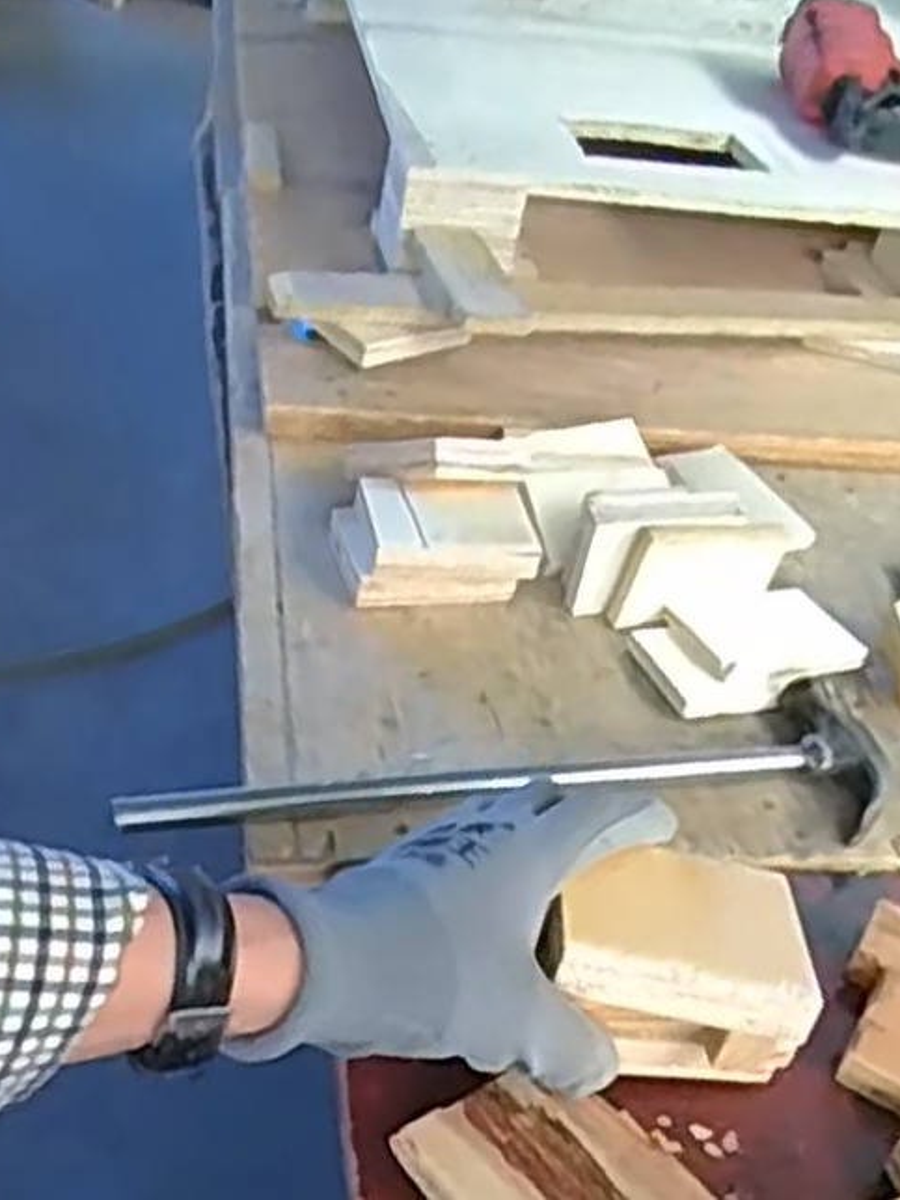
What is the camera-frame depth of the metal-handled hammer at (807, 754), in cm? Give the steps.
Edge pixels: (115, 798), (883, 798)
Actual size parallel to the image plane ≈ 35.2 cm
Size in the image = 883 − 115 = 768 px
Focal length ≈ 1360 px
Distance = focal length × actual size ÷ size in the image = 1360 × 35.2 ÷ 768 = 62.3 cm
